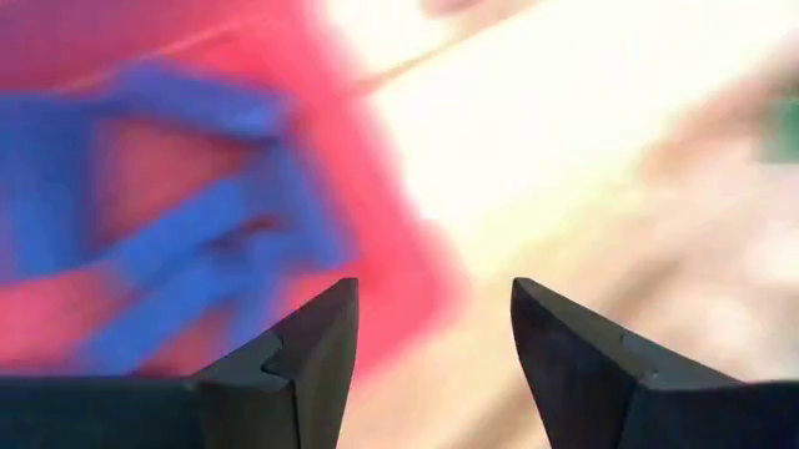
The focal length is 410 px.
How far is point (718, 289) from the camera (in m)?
0.368
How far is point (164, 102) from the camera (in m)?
0.201
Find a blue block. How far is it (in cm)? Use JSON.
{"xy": [45, 124], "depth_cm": 18.3}
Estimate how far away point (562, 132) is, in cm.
29.3
